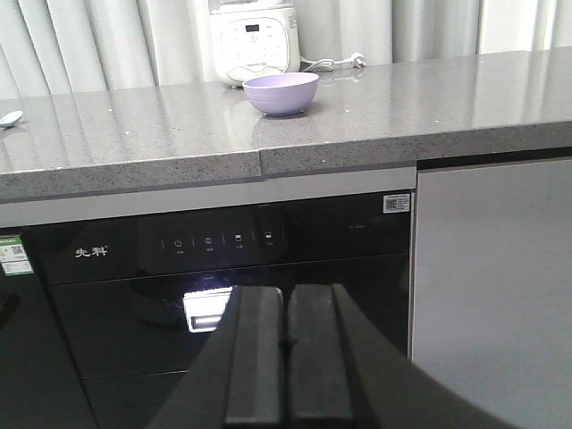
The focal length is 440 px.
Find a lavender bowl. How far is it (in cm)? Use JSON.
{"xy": [280, 92], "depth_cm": 72.4}
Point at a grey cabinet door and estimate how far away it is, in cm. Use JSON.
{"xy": [492, 285], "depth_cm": 73.3}
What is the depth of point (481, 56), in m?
1.146
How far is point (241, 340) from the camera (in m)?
0.090
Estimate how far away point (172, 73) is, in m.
1.201
